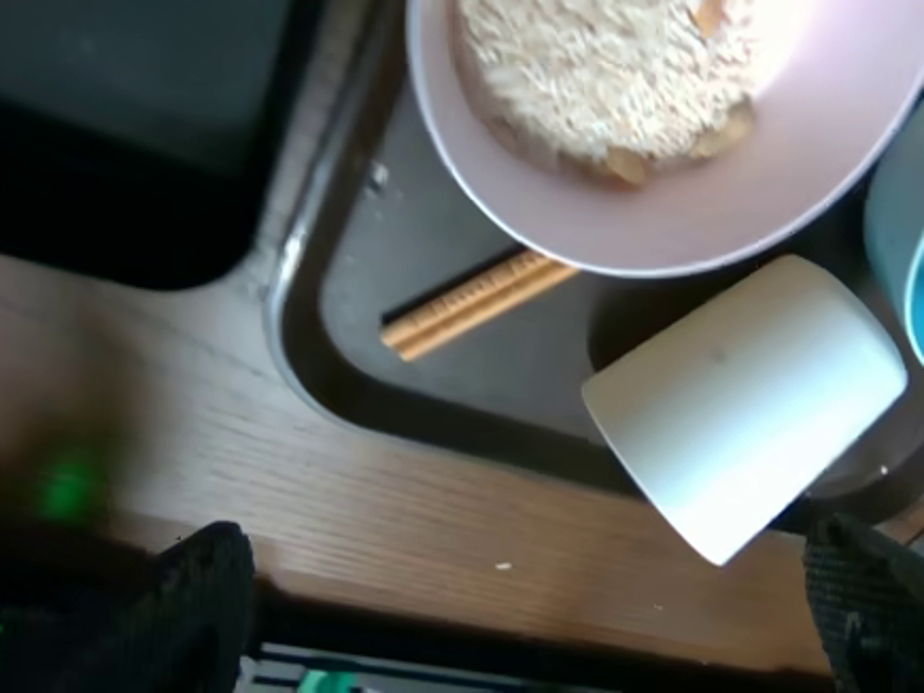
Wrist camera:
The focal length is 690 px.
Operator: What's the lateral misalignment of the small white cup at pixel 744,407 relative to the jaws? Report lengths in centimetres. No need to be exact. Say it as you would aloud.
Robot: Right by seven centimetres
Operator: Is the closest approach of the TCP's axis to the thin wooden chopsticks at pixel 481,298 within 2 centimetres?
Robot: No
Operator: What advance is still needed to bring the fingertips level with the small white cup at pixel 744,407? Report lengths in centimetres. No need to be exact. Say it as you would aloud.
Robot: Ten centimetres
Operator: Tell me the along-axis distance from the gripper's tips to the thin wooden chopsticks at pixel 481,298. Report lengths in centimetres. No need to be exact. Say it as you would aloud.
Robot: Fourteen centimetres
